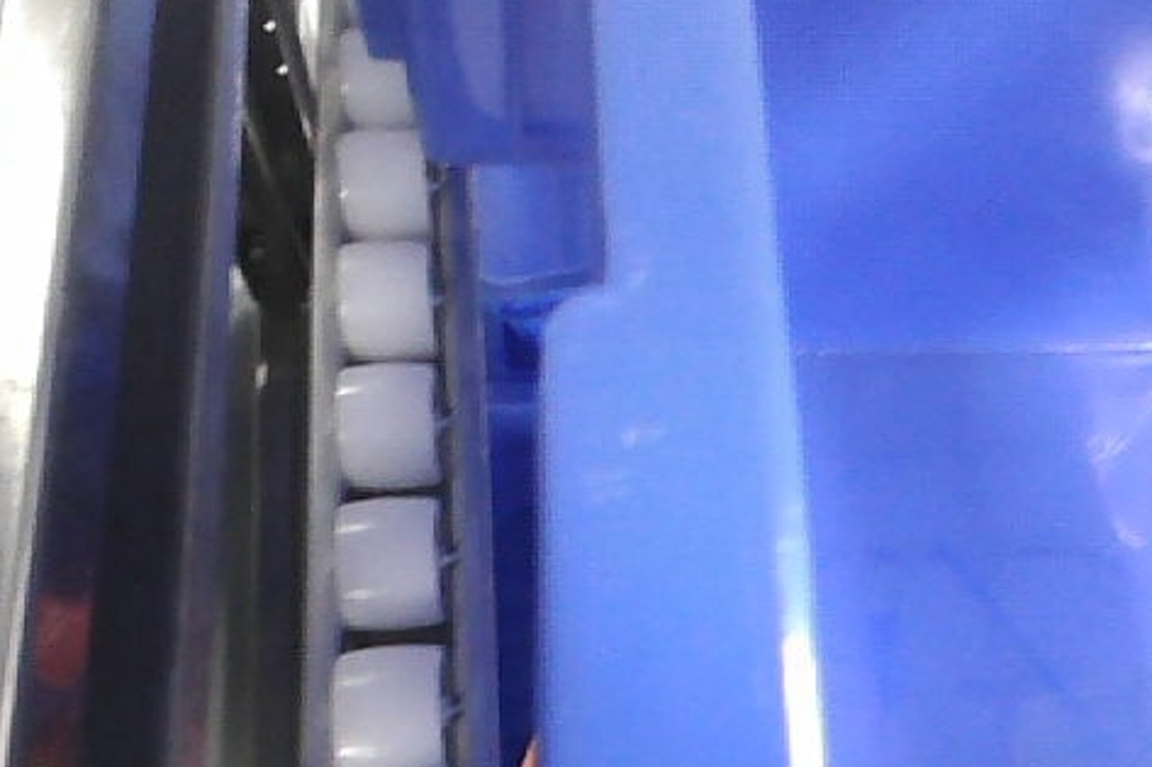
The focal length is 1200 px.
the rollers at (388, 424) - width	2 cm.
